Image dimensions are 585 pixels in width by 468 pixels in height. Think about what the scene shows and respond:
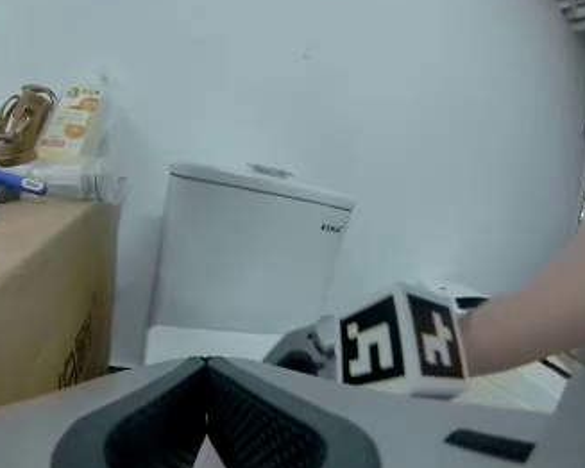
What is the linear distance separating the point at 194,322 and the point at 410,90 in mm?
892

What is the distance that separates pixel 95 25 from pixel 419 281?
1236mm

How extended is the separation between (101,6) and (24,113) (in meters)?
0.387

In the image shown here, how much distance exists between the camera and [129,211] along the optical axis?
54.6 centimetres

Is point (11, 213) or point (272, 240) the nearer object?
point (11, 213)

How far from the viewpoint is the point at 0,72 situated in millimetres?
324

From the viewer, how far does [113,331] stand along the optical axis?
59.1 cm

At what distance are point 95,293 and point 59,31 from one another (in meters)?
0.611

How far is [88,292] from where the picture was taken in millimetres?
322

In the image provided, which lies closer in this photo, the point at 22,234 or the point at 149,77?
the point at 22,234

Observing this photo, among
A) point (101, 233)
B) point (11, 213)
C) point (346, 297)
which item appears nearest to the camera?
point (11, 213)

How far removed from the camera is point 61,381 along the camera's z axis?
0.219 meters

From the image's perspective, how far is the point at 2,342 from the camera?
93 mm

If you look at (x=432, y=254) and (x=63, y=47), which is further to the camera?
(x=432, y=254)

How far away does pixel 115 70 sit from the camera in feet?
1.497

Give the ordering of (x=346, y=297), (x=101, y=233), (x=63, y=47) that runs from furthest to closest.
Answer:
(x=346, y=297) > (x=63, y=47) > (x=101, y=233)

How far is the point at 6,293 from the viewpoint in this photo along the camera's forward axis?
93 millimetres

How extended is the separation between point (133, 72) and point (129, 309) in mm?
597

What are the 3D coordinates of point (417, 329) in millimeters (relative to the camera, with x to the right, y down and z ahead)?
(75, 54, 157)

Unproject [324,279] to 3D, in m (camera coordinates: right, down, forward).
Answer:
(0.067, 0.092, 0.561)

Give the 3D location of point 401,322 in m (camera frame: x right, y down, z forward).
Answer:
(0.065, 0.051, 0.158)

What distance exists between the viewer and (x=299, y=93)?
657mm

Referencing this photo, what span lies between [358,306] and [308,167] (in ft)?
1.855
